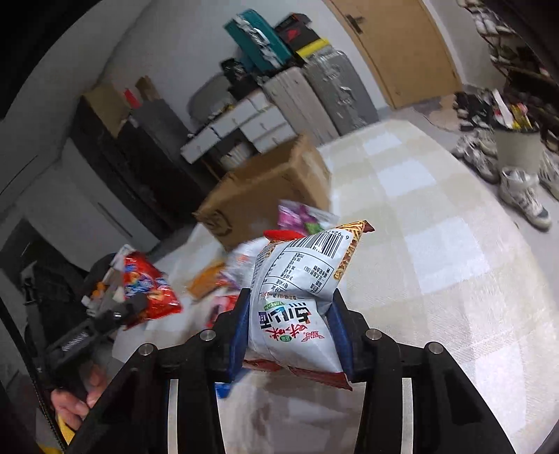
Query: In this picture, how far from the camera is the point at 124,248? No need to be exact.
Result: Depth: 93 centimetres.
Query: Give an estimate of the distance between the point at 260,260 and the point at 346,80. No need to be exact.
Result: It comes to 176 centimetres.
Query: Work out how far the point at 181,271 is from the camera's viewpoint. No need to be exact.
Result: Roughly 54 centimetres.
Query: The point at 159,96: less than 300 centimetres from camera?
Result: Yes.
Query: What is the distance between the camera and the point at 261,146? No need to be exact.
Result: It's 179 centimetres away.
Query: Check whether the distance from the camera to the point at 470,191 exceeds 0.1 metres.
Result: Yes.
